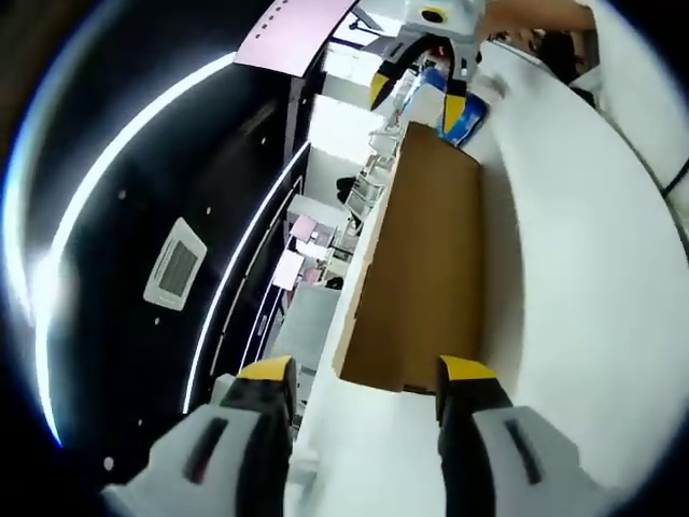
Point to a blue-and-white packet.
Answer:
[465, 116]

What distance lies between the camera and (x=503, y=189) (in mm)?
209

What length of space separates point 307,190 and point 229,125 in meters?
3.871

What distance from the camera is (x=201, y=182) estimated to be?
2.214m

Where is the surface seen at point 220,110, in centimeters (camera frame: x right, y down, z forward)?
(-170.9, -182.7, 188.1)

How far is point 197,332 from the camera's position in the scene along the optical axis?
2.982 m

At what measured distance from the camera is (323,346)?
3.660 ft

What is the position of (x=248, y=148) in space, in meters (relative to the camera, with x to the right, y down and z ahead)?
(-1.808, -1.809, 2.964)

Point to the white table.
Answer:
[581, 291]

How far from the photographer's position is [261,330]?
206.28 inches

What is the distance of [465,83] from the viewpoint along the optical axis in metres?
0.171

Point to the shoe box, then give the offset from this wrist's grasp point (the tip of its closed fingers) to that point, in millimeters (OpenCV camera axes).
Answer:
(426, 268), offset (55, -45, 52)

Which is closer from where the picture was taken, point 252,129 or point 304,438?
point 304,438

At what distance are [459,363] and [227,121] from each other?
329.7 centimetres

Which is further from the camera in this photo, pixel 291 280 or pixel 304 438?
pixel 291 280

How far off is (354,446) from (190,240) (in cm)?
272.4

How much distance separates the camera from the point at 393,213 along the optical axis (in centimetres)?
18.4

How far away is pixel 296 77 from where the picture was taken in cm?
65.0

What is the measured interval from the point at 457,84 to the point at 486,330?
25.3 cm

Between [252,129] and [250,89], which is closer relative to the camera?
[250,89]
